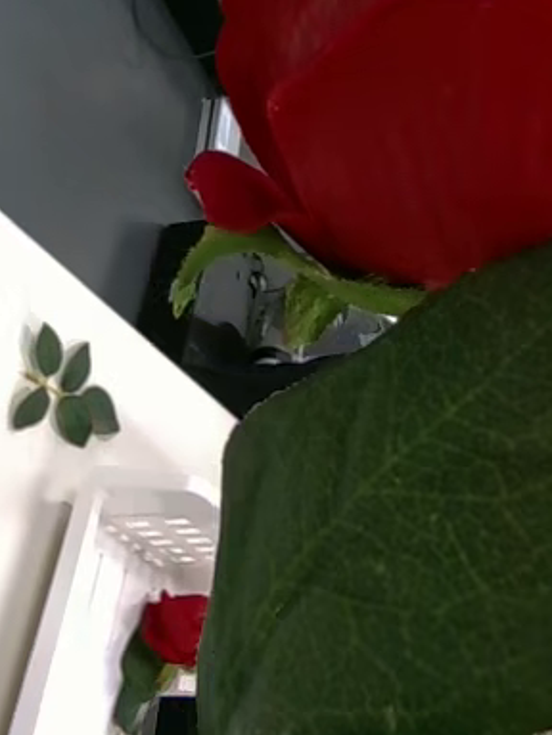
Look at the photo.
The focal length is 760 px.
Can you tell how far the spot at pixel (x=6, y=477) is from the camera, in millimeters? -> approximately 580 mm
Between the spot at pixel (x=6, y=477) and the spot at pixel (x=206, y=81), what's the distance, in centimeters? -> approximately 249.0 cm
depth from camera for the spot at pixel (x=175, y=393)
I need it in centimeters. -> approximately 85.4 cm
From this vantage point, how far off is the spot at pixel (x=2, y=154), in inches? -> approximately 66.8 in
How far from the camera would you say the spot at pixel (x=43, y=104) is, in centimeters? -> approximately 184.3 cm
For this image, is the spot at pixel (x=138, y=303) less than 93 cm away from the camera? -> no
